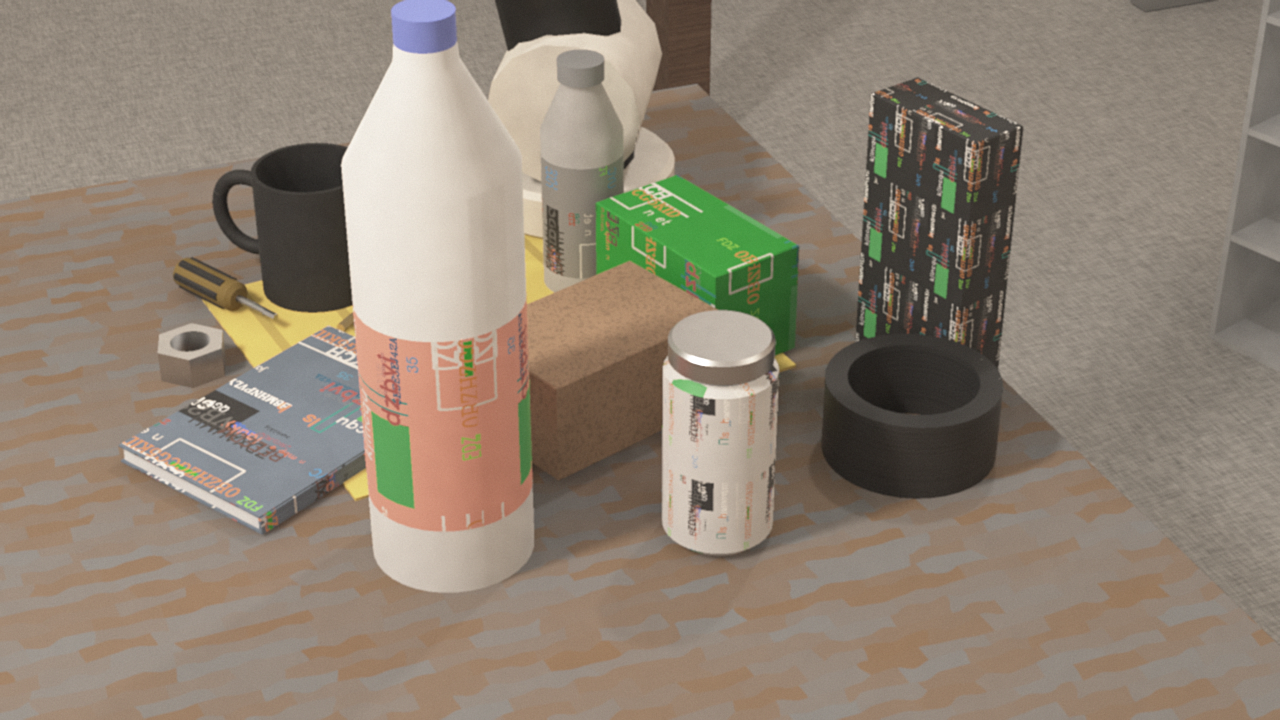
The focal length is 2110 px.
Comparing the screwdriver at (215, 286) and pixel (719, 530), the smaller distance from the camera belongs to pixel (719, 530).
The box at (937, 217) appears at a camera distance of 123 centimeters.
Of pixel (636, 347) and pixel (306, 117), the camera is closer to pixel (636, 347).
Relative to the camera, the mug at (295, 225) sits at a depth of 133 centimeters.
